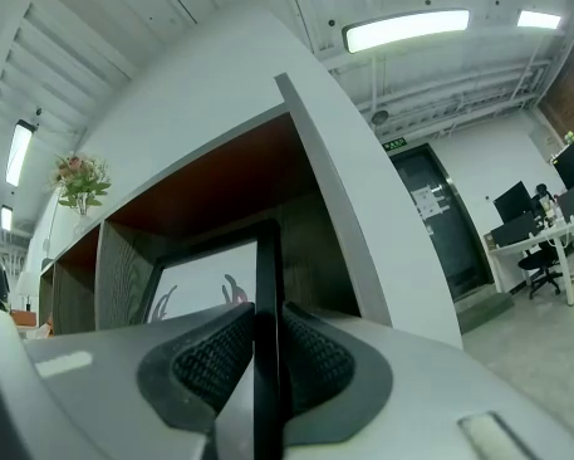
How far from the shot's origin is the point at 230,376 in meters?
0.083

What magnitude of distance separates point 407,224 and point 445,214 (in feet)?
10.249

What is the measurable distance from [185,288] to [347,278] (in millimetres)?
162

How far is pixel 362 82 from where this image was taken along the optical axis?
1.552m

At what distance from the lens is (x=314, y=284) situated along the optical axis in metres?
0.210

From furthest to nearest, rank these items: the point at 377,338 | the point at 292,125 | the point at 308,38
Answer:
the point at 308,38 > the point at 292,125 > the point at 377,338

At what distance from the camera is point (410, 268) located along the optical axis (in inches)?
7.16

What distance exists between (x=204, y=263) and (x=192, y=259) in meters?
0.018

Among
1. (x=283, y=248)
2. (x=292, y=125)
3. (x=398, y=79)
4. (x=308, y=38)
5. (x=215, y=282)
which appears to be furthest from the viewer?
(x=398, y=79)

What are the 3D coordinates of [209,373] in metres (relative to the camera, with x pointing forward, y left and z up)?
(0.066, 0.031, -0.061)

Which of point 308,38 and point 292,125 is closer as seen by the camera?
point 292,125

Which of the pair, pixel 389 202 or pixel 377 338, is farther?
pixel 389 202

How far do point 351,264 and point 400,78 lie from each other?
250.3 cm

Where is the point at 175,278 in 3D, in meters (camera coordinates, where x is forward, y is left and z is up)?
(0.164, 0.107, -0.049)

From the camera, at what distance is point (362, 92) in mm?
1673

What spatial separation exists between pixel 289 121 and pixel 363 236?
0.309 ft

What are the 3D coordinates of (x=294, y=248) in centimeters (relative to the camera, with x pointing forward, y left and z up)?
(22.7, -0.9, -2.2)

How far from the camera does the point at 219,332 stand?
2.89 inches

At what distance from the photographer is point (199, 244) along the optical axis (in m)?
0.171

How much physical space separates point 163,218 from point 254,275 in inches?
5.87

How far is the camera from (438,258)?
91.43 inches

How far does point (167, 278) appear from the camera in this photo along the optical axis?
0.168 metres

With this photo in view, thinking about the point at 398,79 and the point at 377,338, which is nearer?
the point at 377,338
